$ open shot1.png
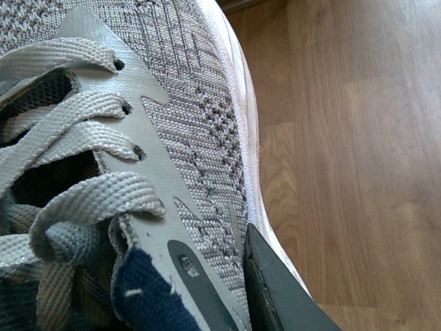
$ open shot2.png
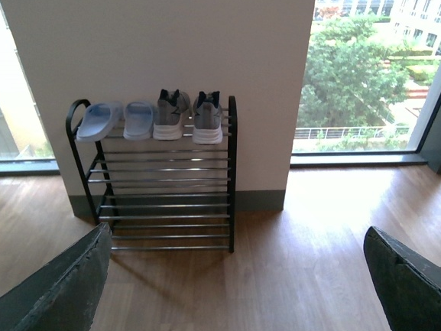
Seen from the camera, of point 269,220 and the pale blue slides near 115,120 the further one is point 269,220.
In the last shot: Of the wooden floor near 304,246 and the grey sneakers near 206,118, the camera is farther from the wooden floor.
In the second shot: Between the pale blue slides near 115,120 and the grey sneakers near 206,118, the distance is 27.7cm.
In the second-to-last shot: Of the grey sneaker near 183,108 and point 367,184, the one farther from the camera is point 367,184.
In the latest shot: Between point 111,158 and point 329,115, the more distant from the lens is point 329,115.
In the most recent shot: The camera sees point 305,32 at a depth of 88.7cm.
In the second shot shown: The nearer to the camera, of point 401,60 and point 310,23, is point 310,23.
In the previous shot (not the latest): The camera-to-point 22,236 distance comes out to 7.1cm.
